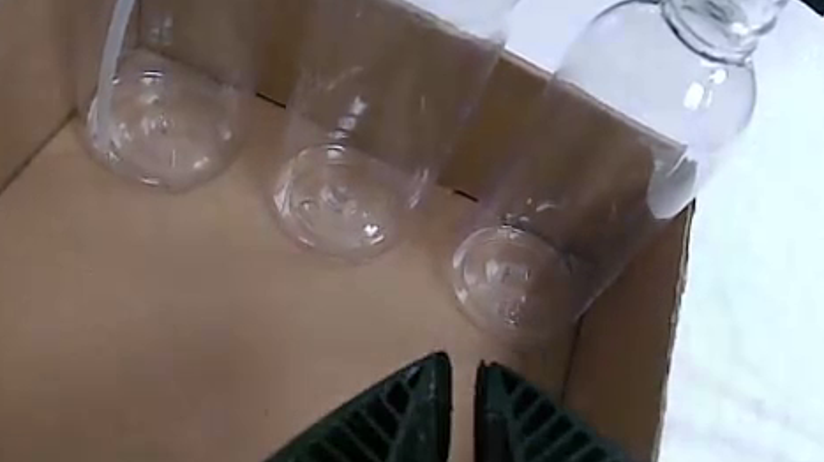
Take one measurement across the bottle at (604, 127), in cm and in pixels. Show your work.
Actual size ≈ 4.3 cm
Opposite edges: (547, 86), (695, 192)
Size in pixels = √((695 - 547)² + (192 - 86)²) = 182 px
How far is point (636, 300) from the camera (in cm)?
21.7
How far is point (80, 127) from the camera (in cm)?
22.4
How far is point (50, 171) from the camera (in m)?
0.216
